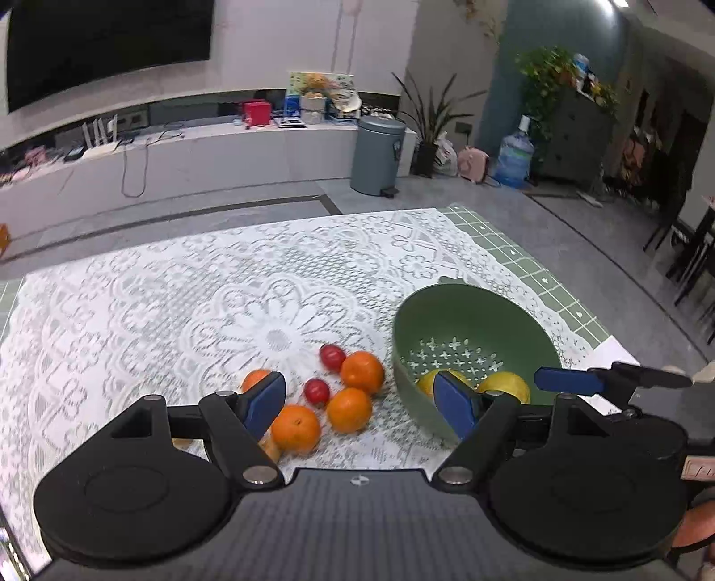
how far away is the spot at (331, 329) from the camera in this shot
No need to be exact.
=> ~43 centimetres
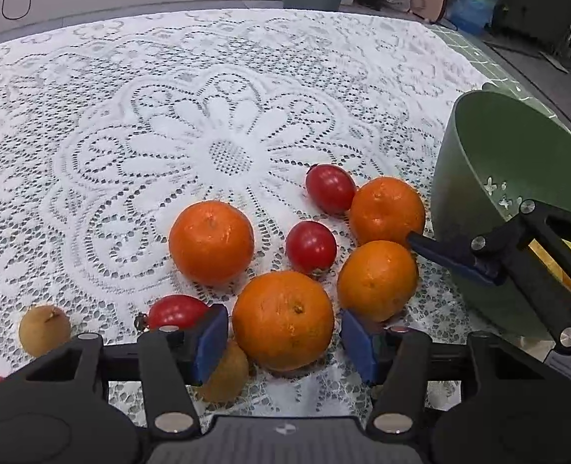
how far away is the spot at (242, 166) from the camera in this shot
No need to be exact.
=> ~26 centimetres
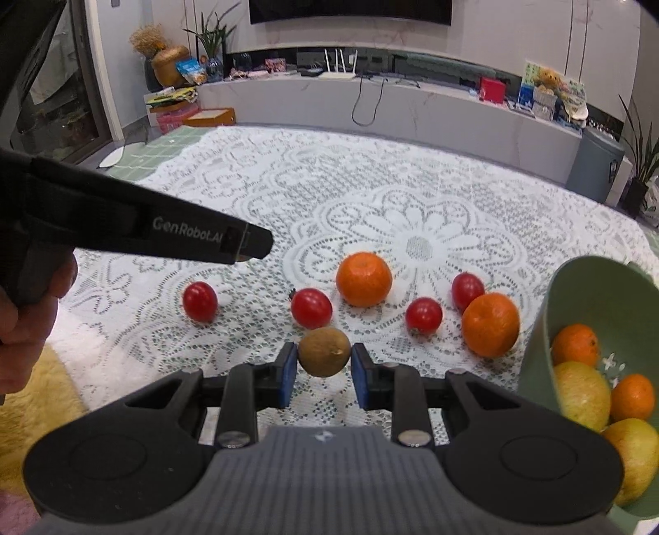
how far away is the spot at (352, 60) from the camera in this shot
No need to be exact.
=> ~150 centimetres
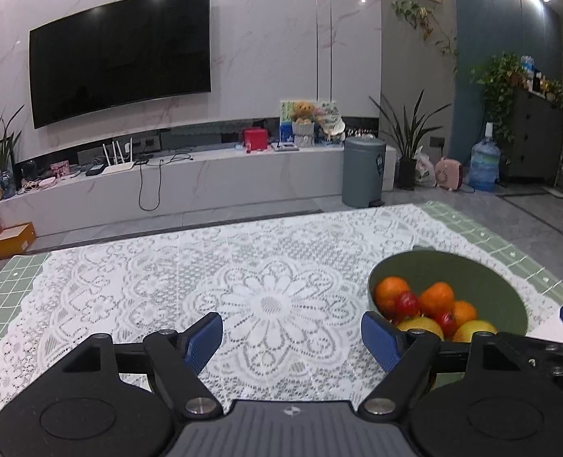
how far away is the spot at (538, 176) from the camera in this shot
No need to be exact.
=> ~236 centimetres
